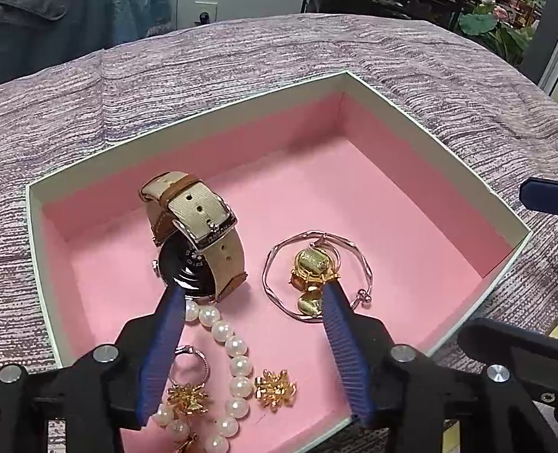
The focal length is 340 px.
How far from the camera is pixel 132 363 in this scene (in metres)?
0.075

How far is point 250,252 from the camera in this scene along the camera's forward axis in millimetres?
173

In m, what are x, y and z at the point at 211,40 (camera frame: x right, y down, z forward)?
(-0.066, -0.189, 0.302)

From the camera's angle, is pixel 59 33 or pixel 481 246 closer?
pixel 481 246

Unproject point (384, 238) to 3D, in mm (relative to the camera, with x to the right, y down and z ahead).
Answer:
(60, 7, 185)

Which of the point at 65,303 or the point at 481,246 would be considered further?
the point at 481,246

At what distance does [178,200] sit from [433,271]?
0.140 metres

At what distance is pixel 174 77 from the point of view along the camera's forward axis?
10.19 inches

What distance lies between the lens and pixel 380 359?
0.080 m

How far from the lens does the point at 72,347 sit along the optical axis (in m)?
0.105

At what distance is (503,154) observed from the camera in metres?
0.245

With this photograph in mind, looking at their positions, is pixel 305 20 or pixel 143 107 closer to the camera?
pixel 143 107

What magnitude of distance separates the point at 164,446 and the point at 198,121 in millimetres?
153

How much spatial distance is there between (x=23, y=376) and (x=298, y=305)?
0.399ft

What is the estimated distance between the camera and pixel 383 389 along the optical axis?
0.072m

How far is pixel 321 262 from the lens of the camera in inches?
6.60

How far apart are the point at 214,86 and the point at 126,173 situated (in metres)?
0.135

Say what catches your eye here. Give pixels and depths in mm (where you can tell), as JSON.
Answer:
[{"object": "watch", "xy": [198, 231], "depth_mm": 116}, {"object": "silver ring", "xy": [192, 363]}, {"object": "silver bangle", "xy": [286, 253]}, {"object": "pearl bracelet", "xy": [234, 365]}, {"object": "pink-lined box", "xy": [418, 137], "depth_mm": 173}]
